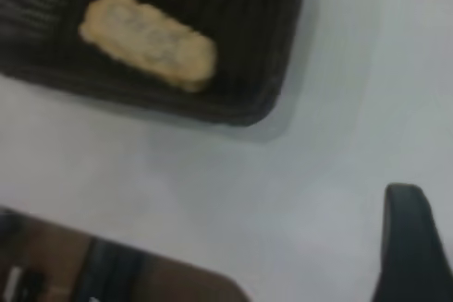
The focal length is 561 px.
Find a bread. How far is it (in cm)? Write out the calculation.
Location: (149, 40)
Edges: (86, 11), (215, 70)
Size in the image = √((215 − 86)² + (70 − 11)²) = 142 px
True size ≈ 15.2 cm
Distance from the camera = focal length × true size ÷ size in the image = 561 × 15.2 ÷ 142 = 60.1 cm
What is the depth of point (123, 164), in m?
0.595
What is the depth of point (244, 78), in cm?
58.6
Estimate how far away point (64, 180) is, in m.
0.599
